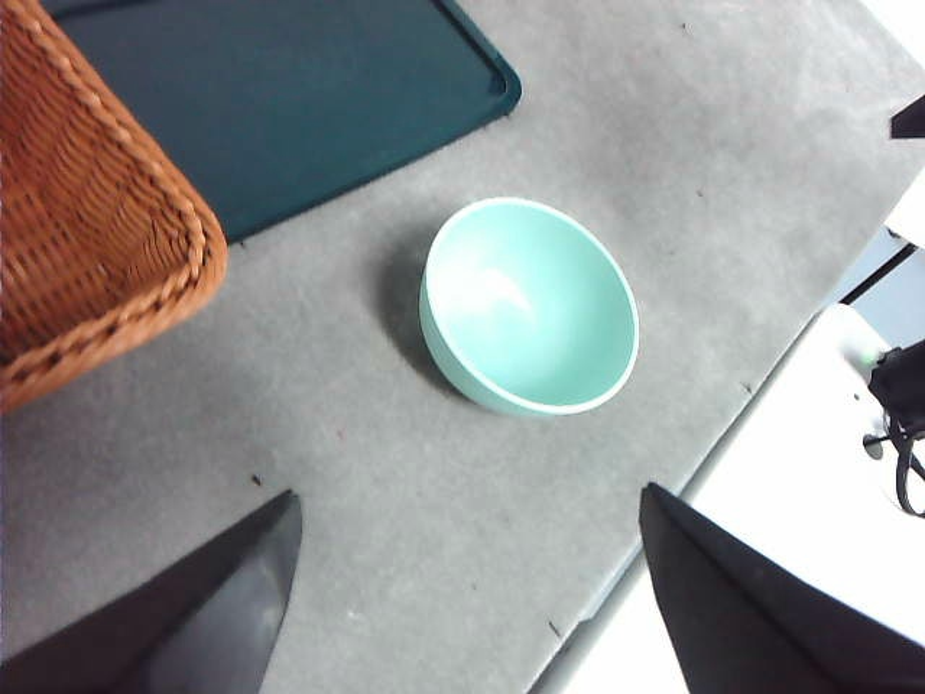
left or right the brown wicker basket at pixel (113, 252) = left
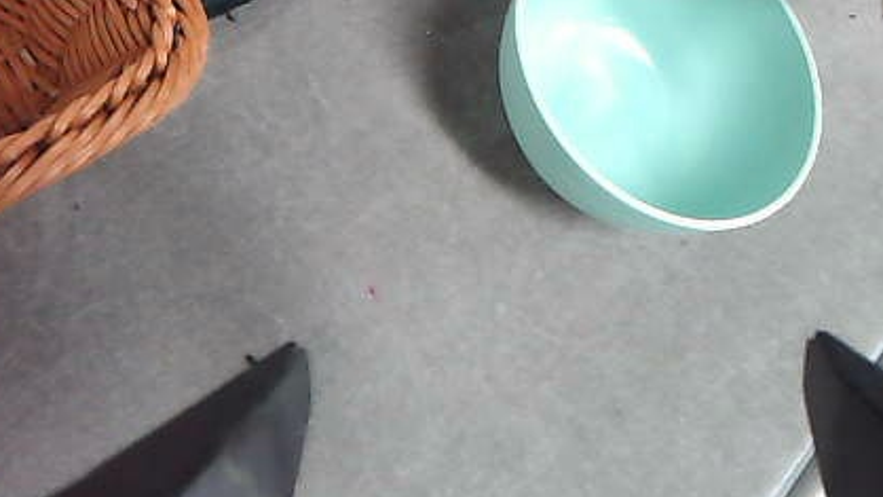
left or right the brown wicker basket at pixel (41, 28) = left
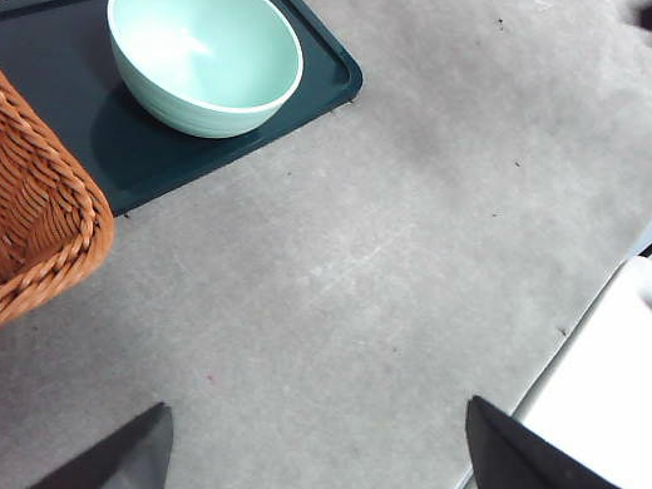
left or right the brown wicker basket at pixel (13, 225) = left
